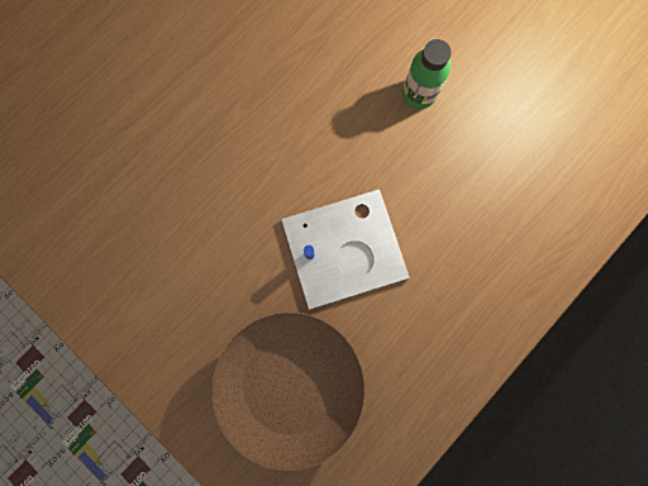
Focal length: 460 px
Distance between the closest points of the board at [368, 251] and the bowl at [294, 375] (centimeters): 2 cm
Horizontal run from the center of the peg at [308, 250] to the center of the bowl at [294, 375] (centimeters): 15 cm
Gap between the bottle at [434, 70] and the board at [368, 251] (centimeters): 12 cm
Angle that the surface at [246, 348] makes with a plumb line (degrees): 52°
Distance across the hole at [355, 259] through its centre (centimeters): 4 cm
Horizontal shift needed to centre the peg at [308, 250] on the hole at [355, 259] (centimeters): 5 cm
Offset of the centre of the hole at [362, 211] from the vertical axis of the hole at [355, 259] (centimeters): 6 cm
